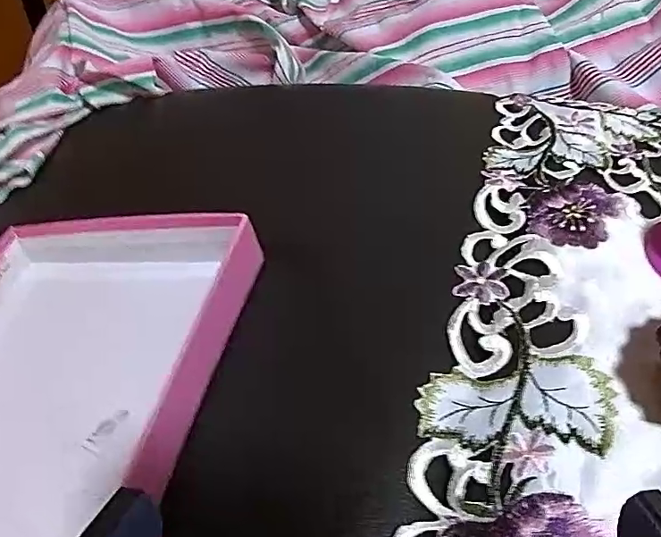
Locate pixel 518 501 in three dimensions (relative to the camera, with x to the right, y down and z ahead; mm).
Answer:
(64, 80, 170)

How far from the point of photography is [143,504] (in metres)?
0.097

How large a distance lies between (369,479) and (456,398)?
0.048 m

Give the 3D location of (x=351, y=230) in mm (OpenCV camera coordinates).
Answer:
(11, -20, 295)

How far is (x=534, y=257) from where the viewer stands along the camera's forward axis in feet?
0.835

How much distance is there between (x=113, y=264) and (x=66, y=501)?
0.488 feet

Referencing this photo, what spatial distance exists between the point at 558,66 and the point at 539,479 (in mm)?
468

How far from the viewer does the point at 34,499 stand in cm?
20.5

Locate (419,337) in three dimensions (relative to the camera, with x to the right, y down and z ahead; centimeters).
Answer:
(3.8, 3.0, 23.5)

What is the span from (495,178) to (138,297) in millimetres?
209

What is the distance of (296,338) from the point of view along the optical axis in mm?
248

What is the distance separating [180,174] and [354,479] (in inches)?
10.32

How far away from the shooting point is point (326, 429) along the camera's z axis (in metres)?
0.210

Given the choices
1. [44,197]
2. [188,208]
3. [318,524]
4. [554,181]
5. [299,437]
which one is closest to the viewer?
[318,524]

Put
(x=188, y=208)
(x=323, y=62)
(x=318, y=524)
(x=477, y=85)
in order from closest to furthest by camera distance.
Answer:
(x=318, y=524) → (x=188, y=208) → (x=477, y=85) → (x=323, y=62)

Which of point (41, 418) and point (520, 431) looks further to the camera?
point (41, 418)

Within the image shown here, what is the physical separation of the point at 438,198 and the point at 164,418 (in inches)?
7.44

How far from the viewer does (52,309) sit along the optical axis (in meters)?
0.296

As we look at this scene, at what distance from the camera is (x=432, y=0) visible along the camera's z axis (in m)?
0.544

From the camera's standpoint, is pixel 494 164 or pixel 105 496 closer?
pixel 105 496

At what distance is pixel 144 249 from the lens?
300 millimetres

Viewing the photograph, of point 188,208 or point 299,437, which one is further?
point 188,208

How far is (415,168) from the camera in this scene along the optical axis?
0.329m
